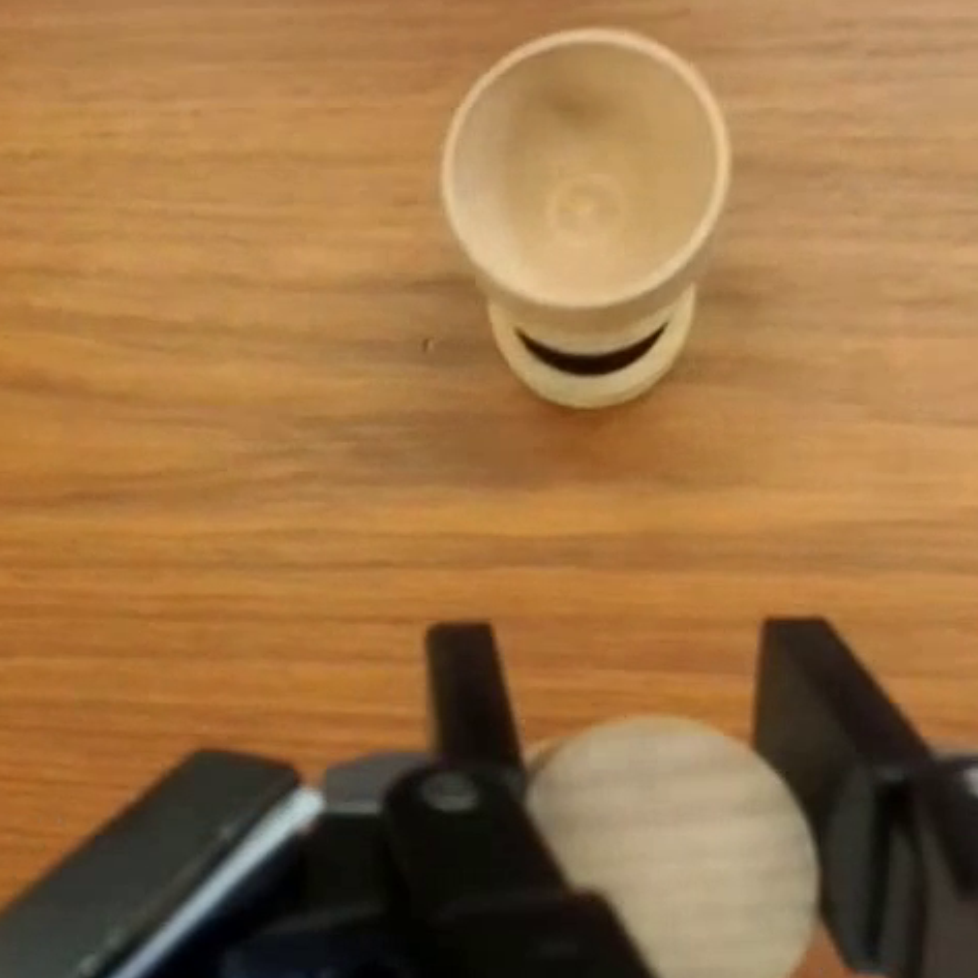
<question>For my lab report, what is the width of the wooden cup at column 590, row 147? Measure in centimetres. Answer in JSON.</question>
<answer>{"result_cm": 4.5}</answer>
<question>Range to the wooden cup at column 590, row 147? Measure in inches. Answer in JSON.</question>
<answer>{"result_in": 9.9}</answer>
